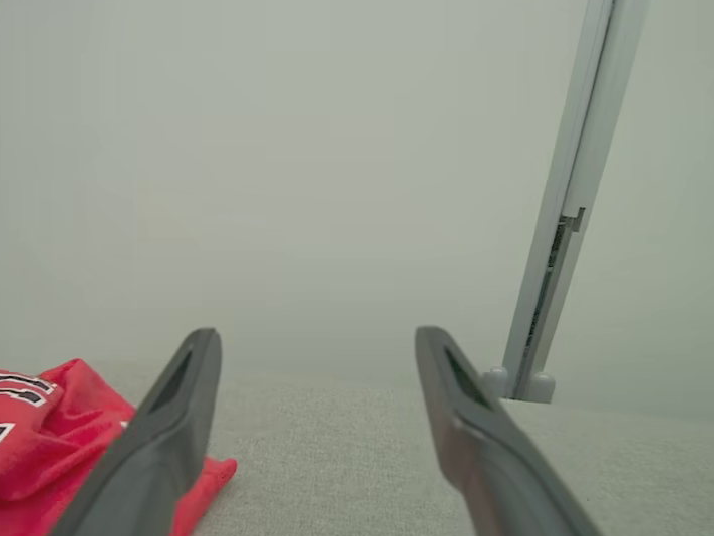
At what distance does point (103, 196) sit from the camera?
0.737m

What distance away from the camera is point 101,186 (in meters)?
0.732

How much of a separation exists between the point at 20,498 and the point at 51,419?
48 millimetres

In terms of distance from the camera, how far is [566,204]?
2.390 feet

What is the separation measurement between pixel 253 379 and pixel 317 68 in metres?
0.442

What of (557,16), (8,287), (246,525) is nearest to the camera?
(246,525)

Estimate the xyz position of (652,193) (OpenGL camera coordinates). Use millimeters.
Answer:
(413, 104, -711)

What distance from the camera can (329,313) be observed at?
0.779 m

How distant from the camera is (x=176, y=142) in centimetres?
71.2

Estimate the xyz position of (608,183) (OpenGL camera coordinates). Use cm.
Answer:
(35.1, 11.8, -71.1)

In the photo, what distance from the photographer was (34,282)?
0.782 m

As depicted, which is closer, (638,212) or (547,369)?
(638,212)

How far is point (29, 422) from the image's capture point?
177mm

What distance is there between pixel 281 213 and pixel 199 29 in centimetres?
26.8

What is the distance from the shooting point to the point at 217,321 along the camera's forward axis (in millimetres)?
778

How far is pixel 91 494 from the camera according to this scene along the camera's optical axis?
6.3 centimetres

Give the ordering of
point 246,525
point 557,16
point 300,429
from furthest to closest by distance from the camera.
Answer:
point 557,16 > point 300,429 > point 246,525

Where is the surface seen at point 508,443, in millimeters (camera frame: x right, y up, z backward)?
(23, -27, -74)

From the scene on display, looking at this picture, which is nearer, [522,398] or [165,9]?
[165,9]

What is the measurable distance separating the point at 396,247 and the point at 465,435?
0.673 meters

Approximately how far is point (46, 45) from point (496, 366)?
81.9 centimetres

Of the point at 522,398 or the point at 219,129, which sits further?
the point at 522,398

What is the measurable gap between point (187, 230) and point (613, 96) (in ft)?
2.058
